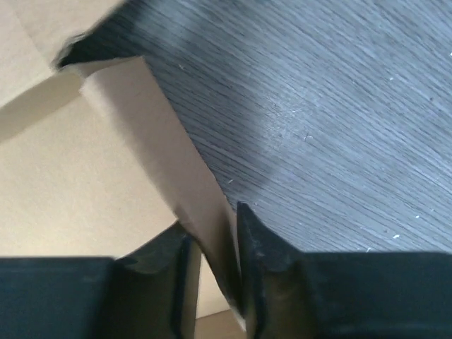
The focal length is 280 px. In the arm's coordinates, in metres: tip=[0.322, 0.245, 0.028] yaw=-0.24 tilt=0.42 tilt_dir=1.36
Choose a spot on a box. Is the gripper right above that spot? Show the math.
Box: pixel (102, 167)
Where the gripper would land: (218, 205)
Error right in the image ≈ -0.064 m
Error up in the image ≈ 0.017 m
Image right, in the arm's axes = (cos(yaw), sin(yaw)) = (cos(-0.24), sin(-0.24)) = (0.971, -0.238)
Image up, in the arm's axes = (-sin(yaw), cos(yaw)) = (0.238, 0.971)
Move = error right × image right + error up × image up = -0.064 × (0.971, -0.238) + 0.017 × (0.238, 0.971) = (-0.058, 0.032) m
Target = tip + move = (0.322, 0.245) + (-0.058, 0.032) = (0.264, 0.277) m
Distance to move = √((-0.058)² + 0.032²) = 0.066 m
Lined up (within 0.02 m)? 0.066 ≥ 0.02, so no
